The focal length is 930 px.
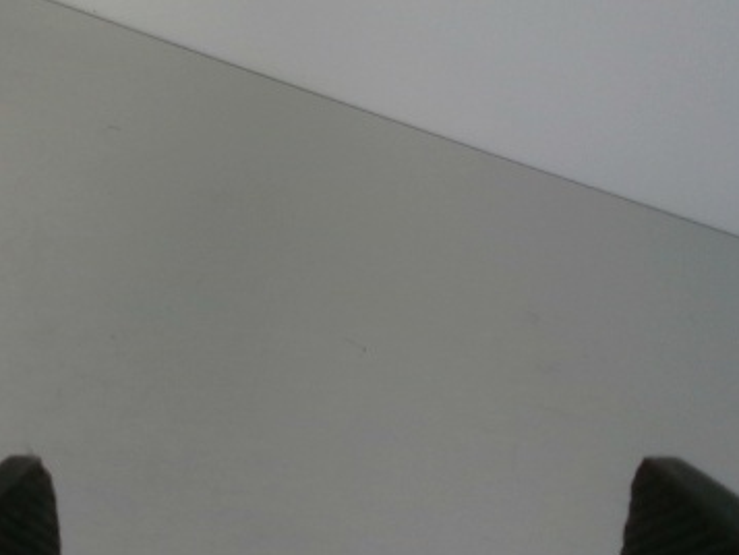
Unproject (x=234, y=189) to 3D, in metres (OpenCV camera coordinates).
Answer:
(-0.093, -0.061, 0.639)

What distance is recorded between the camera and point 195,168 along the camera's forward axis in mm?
652

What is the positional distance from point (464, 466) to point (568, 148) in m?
0.261

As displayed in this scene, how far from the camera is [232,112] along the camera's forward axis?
0.701 meters

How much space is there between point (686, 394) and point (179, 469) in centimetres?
28.2

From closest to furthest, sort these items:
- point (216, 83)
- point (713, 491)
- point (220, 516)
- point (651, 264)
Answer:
point (713, 491) < point (220, 516) < point (651, 264) < point (216, 83)

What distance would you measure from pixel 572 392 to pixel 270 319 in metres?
0.178

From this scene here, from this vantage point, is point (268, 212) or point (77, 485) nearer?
point (77, 485)

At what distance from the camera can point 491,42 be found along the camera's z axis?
63.0 centimetres

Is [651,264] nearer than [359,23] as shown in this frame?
Yes

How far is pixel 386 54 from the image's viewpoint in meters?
0.675

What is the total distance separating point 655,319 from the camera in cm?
57.7

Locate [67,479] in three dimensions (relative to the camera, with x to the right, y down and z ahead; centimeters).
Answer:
(-15.5, 10.4, 47.4)

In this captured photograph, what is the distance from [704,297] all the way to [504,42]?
206mm

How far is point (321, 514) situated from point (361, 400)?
0.243 ft

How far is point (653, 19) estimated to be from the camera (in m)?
0.572

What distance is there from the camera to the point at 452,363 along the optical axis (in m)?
0.544

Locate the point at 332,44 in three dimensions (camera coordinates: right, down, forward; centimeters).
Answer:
(-2.8, -17.2, 69.0)

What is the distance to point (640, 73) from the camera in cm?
59.7

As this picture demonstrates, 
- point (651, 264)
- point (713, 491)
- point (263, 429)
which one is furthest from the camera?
point (651, 264)

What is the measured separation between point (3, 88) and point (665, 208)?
1.628 ft

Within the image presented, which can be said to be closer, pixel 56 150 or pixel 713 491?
pixel 713 491

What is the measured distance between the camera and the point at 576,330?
56.8 cm
